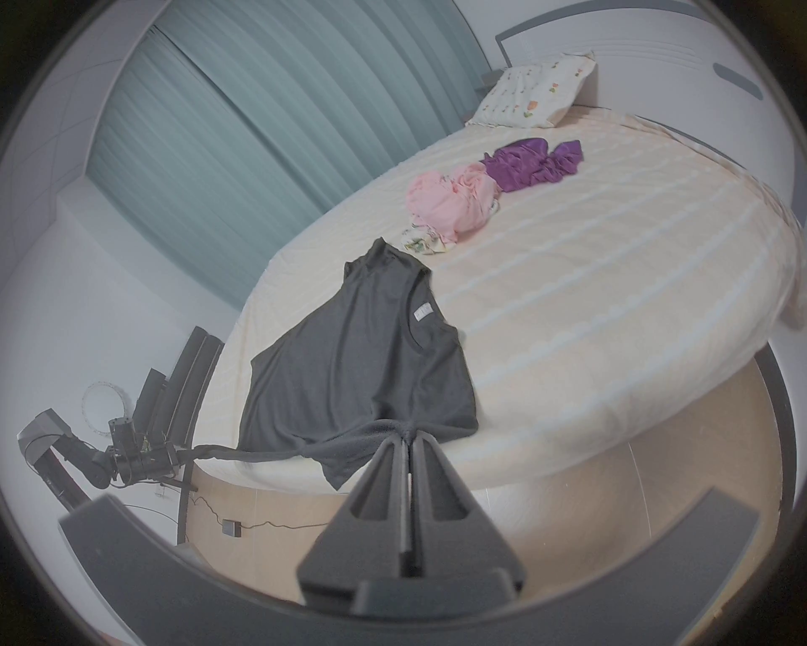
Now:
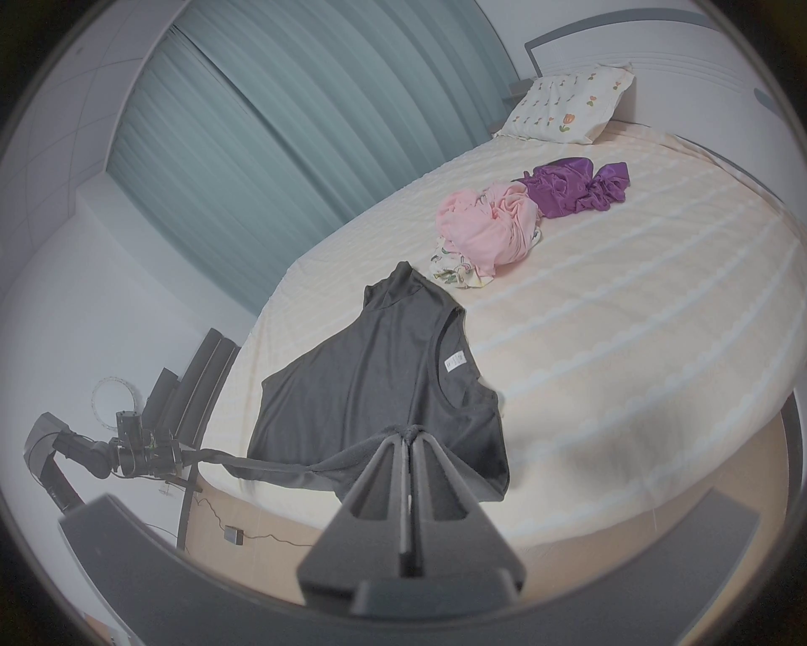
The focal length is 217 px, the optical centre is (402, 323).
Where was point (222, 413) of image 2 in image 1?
[213, 400]
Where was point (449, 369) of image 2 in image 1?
[418, 318]
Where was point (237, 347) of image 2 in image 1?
[222, 343]
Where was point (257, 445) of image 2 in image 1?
[248, 417]
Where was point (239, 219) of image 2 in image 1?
[219, 215]
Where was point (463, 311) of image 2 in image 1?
[429, 271]
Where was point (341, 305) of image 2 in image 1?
[323, 283]
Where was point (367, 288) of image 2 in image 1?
[346, 264]
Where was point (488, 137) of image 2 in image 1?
[461, 126]
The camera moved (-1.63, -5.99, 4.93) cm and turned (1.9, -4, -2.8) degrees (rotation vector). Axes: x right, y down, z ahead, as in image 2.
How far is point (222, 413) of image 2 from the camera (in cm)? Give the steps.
In image 1: (213, 400)
Lens distortion: too large to triangulate
Depth by eye ≈ 66.1 cm
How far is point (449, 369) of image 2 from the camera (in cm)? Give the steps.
In image 1: (418, 318)
Lens distortion: small
Without the rotation = (418, 318) rotated by (-1.9, 4, 2.8) degrees = (433, 326)
Disparity in y = 326 - 369 = -43 px
Pixels from centre = 326 - 323 = 3 px
Depth = (focal length × move down - pixels from centre × move ahead) / disparity = (217 × (-5.99) - 3 × 4.93) / (-43) = (-1299.83 - 14.79) / (-43) = -1314.62 / (-43) = 30.6 cm
